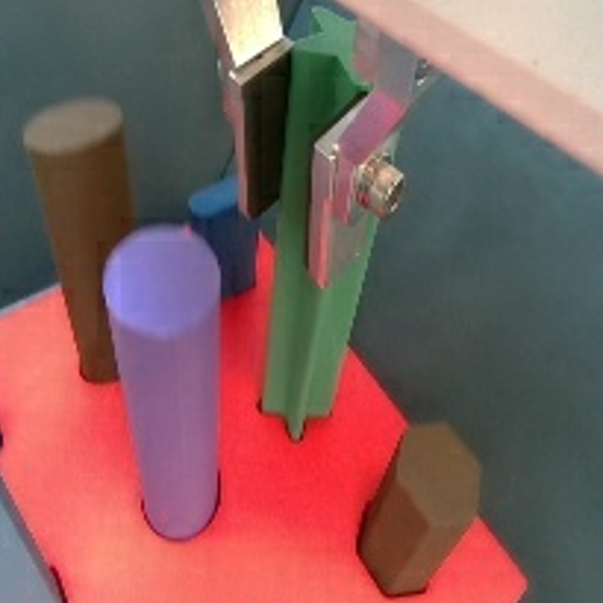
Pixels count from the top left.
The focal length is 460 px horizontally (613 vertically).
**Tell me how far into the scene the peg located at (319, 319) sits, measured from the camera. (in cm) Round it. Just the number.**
19

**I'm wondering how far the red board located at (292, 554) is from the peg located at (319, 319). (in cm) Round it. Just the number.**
8

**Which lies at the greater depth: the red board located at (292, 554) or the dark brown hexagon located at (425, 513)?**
red board

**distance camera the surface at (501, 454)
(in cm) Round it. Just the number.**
24

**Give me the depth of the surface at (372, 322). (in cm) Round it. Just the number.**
29

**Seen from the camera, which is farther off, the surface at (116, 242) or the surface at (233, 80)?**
surface at (116, 242)

